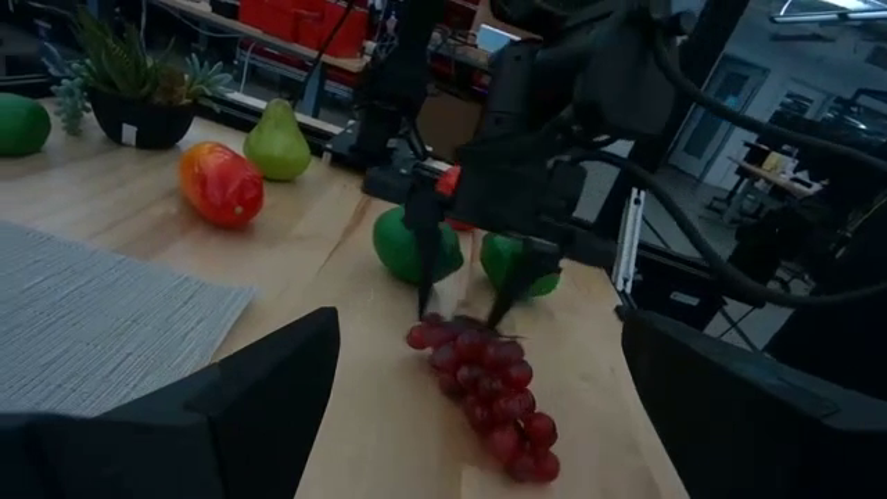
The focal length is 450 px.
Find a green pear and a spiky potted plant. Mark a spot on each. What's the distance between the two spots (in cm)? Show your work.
Green pear: pixel (275, 146), depth ≈ 50.2 cm
Spiky potted plant: pixel (143, 92), depth ≈ 44.8 cm
Offset across the image ≈ 12.1 cm
Depth offset = 50.2 − 44.8 = 5.4 cm
Total distance = √(offset across the image² + depth offset²) = √(12.1² + 5.4²) = 13.3 cm
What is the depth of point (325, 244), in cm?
43.7
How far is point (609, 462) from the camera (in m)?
0.311
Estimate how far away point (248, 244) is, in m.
0.394
